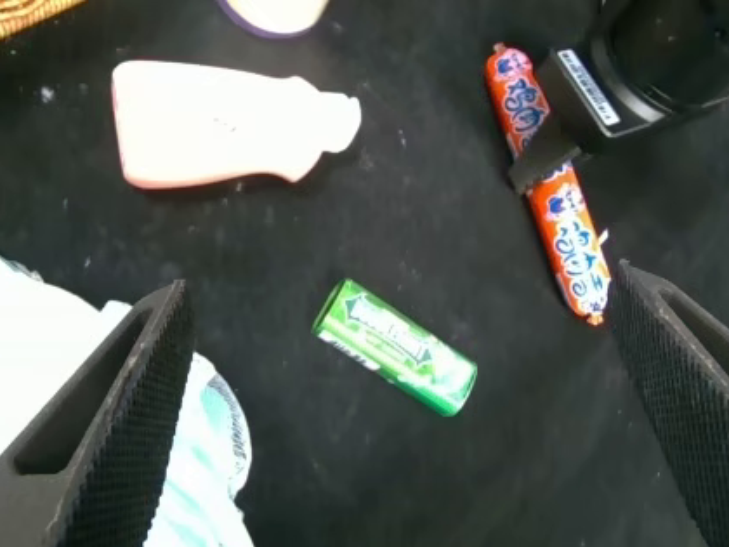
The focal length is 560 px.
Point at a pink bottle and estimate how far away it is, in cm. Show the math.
Position in the image: (214, 124)
Opposite edges: (117, 125), (358, 125)
Span in pixels = 358 - 117 = 241 px
Real span ~ 11.3 cm
Distance = focal length * real span / span in pixels = 560 * 11.3 / 241 = 26.3 cm
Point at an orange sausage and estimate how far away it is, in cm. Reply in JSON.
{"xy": [558, 202], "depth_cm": 32.4}
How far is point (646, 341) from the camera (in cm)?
10.4
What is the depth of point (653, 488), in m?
0.326
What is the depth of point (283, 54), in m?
0.296
